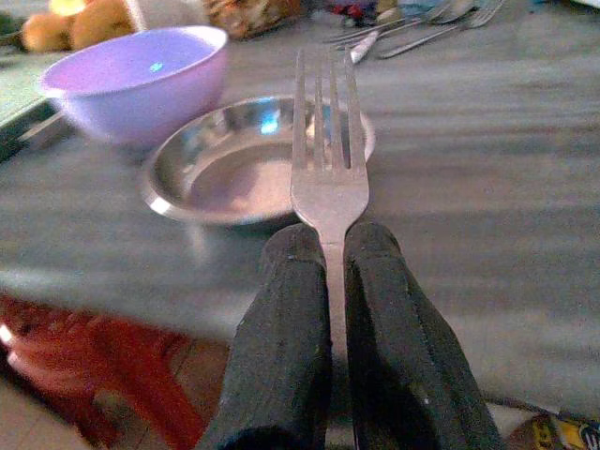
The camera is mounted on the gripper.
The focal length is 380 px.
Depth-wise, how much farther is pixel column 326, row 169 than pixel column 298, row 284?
5.5 centimetres.

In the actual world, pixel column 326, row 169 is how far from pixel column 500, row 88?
25.6 centimetres.

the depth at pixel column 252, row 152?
26.2 centimetres.

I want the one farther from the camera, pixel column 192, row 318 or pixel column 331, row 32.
Pixel column 331, row 32.

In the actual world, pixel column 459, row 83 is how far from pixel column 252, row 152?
19.5 centimetres.

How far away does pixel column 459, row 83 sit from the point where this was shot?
32.2 centimetres.

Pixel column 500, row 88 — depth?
30.5 centimetres.

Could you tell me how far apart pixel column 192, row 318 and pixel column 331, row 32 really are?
42.0 centimetres.

